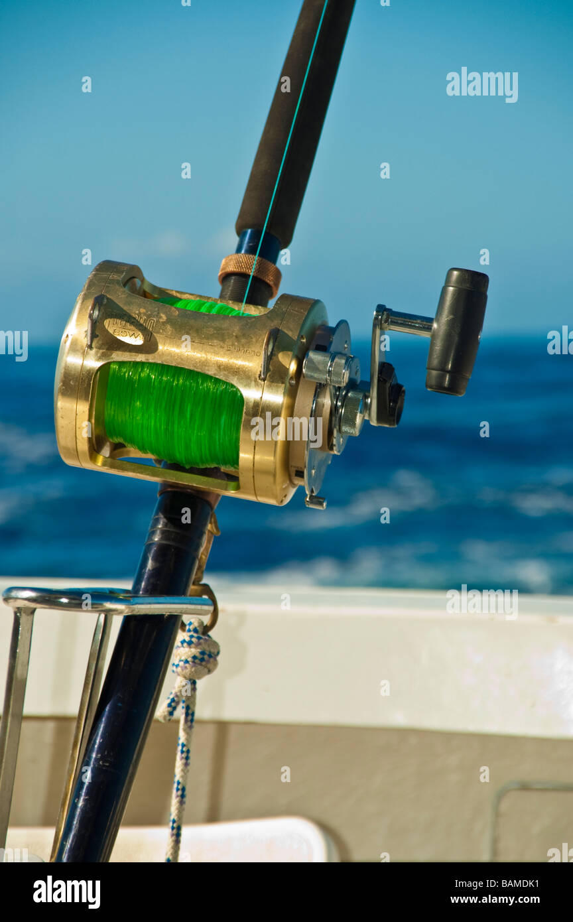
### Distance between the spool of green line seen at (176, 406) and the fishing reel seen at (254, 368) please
4.2 centimetres

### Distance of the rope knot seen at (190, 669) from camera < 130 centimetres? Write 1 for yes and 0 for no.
1

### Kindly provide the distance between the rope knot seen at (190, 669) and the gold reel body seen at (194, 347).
17.3 centimetres

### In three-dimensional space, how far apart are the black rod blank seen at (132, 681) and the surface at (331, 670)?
24.2 centimetres

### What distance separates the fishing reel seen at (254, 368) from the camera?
59.9 centimetres

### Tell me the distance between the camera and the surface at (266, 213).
70.3 centimetres

